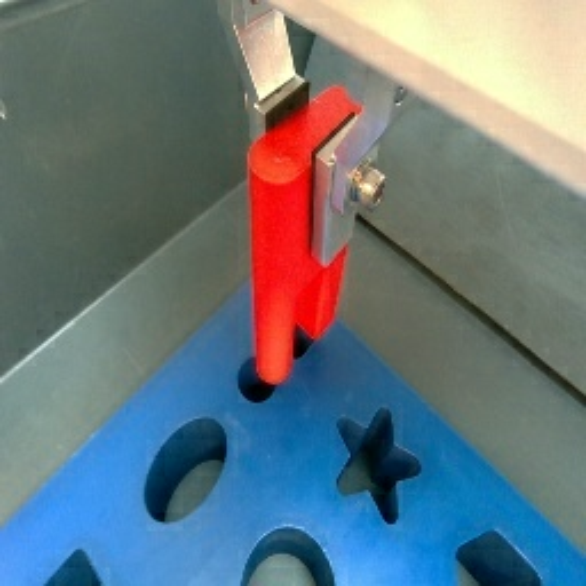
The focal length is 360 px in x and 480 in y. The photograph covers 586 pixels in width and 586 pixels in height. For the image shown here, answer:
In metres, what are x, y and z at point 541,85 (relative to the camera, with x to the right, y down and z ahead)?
(0.043, -0.026, 0.059)

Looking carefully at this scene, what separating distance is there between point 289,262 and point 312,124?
1.53 inches

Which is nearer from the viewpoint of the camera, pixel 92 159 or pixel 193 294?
pixel 92 159

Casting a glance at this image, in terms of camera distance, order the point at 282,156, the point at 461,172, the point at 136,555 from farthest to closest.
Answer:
the point at 461,172
the point at 136,555
the point at 282,156

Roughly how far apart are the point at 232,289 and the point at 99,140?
12.7 cm

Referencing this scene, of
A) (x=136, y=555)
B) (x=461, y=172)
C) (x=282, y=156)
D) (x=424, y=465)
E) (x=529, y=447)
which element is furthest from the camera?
(x=461, y=172)

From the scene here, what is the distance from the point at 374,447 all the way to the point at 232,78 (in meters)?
0.26

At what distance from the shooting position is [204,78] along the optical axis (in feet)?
0.97

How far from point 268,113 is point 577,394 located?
294mm

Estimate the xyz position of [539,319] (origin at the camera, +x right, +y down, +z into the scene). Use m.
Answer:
(0.198, 0.016, 0.277)

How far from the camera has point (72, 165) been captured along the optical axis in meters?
0.24

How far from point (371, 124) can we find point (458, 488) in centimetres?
15.3

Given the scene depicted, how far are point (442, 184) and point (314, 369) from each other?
18.4 centimetres

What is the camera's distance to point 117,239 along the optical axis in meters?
0.28

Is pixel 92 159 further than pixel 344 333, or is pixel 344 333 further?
pixel 92 159

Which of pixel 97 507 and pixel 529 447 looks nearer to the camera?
pixel 97 507

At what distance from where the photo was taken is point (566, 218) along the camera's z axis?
26.5 centimetres

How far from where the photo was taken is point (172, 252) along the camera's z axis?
314 millimetres

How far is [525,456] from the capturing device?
24.5 cm

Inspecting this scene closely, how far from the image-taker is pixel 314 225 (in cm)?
13.5

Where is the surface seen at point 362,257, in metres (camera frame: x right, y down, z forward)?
(0.070, -0.024, 0.326)

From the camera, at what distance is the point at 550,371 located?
27.8cm

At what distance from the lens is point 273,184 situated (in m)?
0.12
